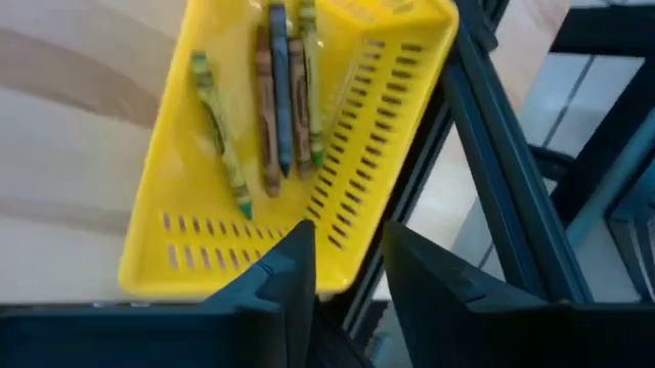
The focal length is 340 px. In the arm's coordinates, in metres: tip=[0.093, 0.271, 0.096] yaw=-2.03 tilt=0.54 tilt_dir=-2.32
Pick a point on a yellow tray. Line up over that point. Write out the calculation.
Yellow tray: pixel (379, 153)
Spot straight below the gripper: (253, 139)
Gap right in the image: about 0.058 m
Gap up in the image: about -0.006 m
Image right, in the arm's axes = (cos(yaw), sin(yaw)) = (cos(-2.03), sin(-2.03)) = (-0.443, -0.896)
Image up, in the arm's axes = (-sin(yaw), cos(yaw)) = (0.896, -0.443)
Move = gap right * image right + gap up * image up = 0.058 * (-0.443, -0.896) + (-0.006) * (0.896, -0.443) = (-0.031, -0.049) m
Target = tip + move = (0.093, 0.271) + (-0.031, -0.049) = (0.062, 0.222) m
Distance to move = sqrt((-0.031)^2 + (-0.049)^2) = 0.058 m
Lined up to begin with (within 0.02 m)? 0.058 >= 0.02, so no
